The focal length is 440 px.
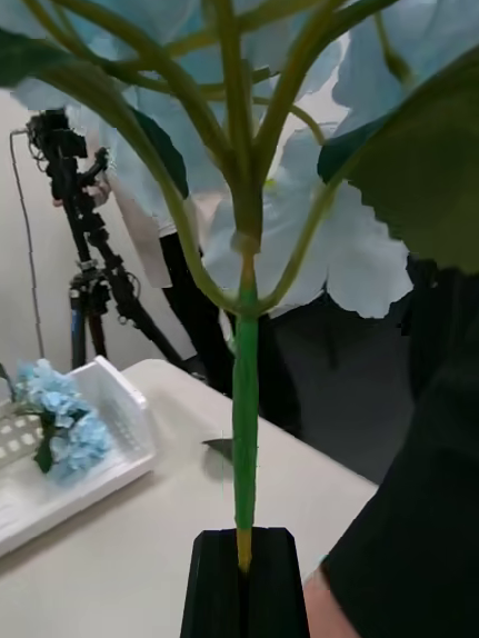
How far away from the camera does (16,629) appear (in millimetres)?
484

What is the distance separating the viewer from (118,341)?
2.442 metres

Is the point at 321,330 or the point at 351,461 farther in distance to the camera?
the point at 321,330

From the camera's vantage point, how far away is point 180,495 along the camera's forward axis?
2.047ft

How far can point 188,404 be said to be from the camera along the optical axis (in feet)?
2.791

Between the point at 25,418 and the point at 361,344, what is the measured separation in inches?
77.49

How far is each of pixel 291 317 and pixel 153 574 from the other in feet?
8.320

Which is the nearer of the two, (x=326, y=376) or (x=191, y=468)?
(x=191, y=468)

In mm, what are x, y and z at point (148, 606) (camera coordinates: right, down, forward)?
(-101, 319, 474)

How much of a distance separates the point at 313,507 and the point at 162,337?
81.9 centimetres

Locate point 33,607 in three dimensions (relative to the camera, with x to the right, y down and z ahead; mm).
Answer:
(-244, 343, 506)

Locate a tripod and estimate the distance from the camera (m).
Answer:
(86,269), 1.192 m

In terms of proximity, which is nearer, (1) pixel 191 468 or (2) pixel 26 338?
(1) pixel 191 468

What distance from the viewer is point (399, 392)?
1.938 meters

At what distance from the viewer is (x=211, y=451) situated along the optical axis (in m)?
0.699

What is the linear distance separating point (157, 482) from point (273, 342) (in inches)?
47.73

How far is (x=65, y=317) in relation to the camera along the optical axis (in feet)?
7.087

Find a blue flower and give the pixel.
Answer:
(245,402)

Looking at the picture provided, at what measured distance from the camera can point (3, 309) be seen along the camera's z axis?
2011 mm
